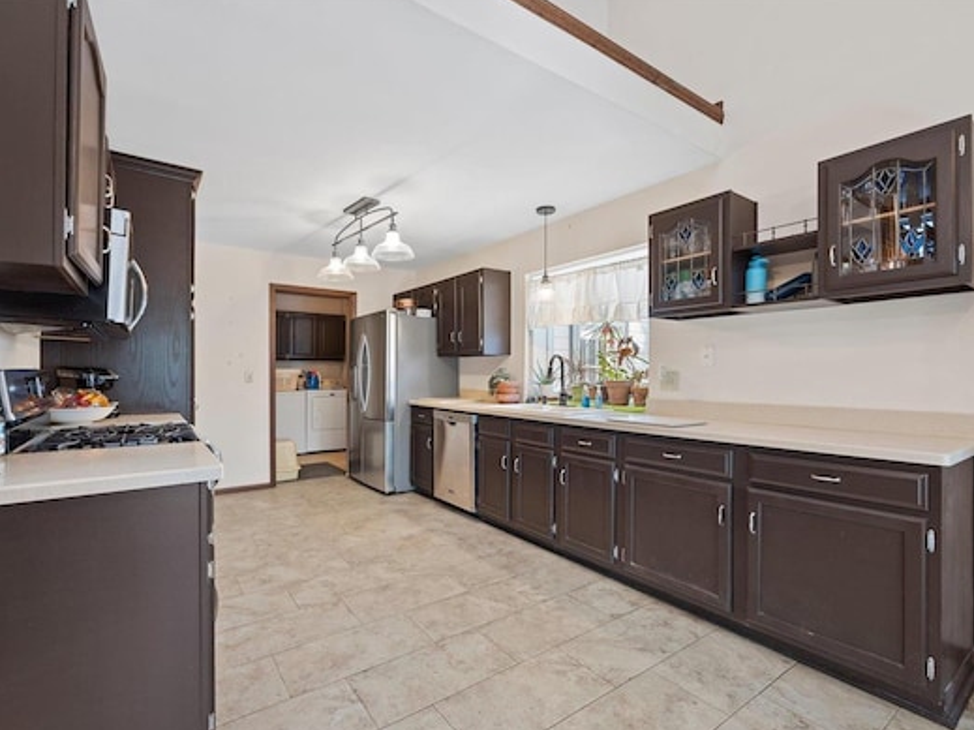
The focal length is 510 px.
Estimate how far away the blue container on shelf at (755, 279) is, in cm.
254.9
